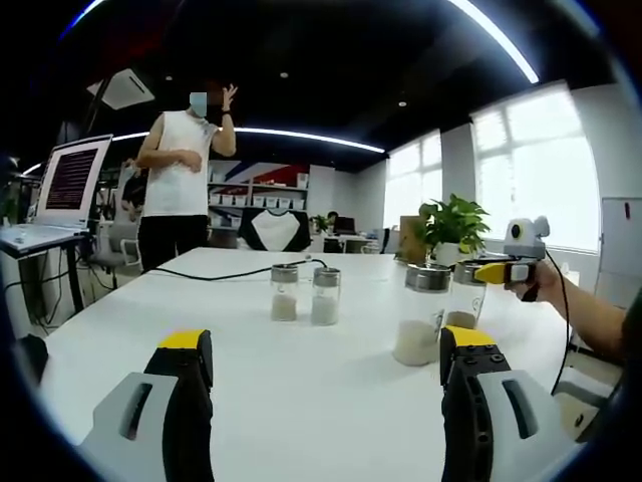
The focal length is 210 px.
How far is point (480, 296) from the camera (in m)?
0.23
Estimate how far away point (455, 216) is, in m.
0.84
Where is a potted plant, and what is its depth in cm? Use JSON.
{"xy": [451, 226], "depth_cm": 82.7}
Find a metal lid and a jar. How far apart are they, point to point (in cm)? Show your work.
Metal lid: pixel (431, 278), depth ≈ 20.7 cm
Jar: pixel (326, 283), depth ≈ 32.1 cm
Offset in the image plane ≈ 11.8 cm
Depth offset = 32.1 − 20.7 = 11.4 cm
Total distance = √(offset in the image plane² + depth offset²) = √(11.8² + 11.4²) = 16.4 cm
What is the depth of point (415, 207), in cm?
344.1
